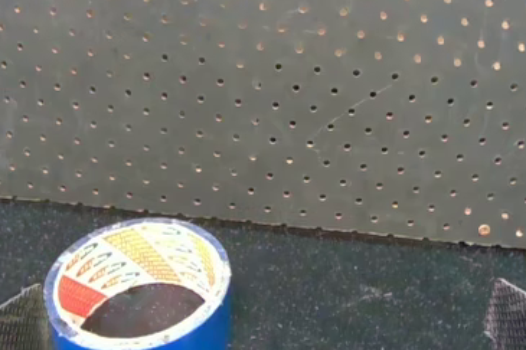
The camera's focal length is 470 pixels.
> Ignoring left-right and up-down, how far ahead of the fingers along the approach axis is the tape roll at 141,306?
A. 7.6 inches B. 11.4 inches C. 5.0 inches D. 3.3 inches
C
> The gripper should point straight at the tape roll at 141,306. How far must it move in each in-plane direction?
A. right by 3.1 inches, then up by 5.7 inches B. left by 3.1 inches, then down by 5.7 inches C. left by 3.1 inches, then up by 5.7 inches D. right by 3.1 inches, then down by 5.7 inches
B
